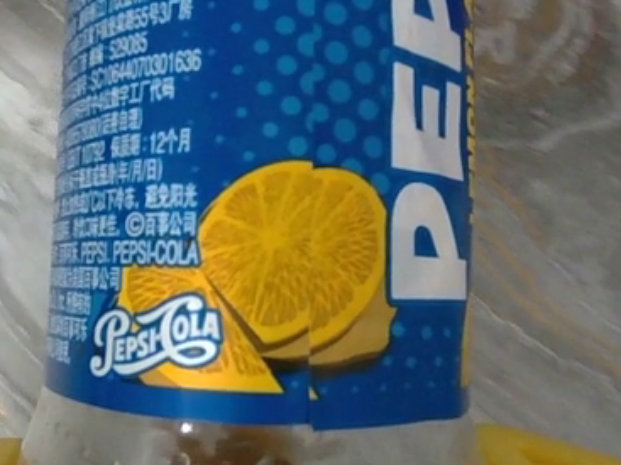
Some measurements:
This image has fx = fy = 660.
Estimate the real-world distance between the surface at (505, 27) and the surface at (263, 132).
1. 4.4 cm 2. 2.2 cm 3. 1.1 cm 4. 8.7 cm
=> 4
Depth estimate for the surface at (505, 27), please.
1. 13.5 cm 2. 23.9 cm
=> 1
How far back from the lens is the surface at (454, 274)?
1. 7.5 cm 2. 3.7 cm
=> 1
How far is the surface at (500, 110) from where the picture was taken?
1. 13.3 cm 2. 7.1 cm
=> 1
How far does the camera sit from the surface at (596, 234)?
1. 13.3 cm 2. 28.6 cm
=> 1
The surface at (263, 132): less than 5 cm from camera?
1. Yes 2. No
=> 2
